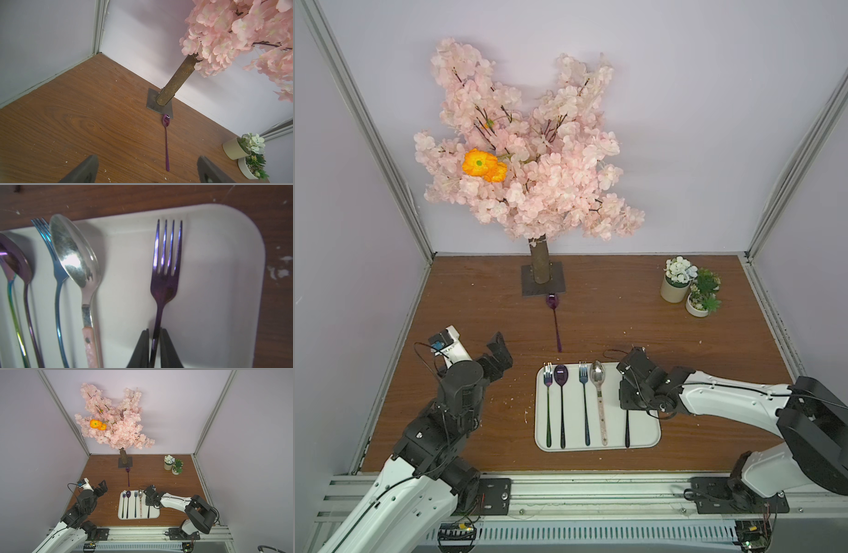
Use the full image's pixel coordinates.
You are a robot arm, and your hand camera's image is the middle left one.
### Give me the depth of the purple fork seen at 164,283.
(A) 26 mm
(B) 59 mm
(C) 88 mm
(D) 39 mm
C

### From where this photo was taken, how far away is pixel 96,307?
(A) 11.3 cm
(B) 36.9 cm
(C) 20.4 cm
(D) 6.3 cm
A

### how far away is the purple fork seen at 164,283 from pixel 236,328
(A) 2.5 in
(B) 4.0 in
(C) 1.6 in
A

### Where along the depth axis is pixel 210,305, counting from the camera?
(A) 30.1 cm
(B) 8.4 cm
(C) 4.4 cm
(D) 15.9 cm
B

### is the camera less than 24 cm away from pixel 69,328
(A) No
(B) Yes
B

